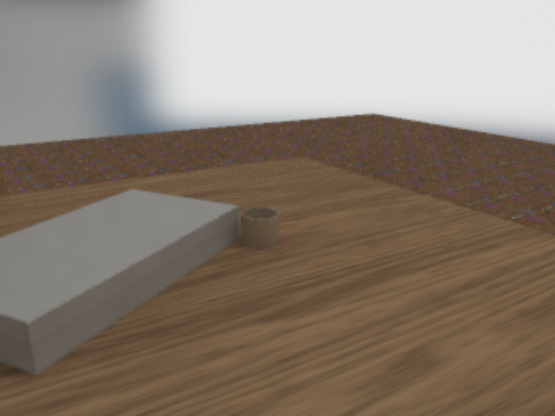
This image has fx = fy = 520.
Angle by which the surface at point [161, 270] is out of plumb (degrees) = 0
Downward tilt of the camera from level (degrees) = 18
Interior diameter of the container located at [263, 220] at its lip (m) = 0.033
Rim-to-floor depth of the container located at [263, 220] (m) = 0.026
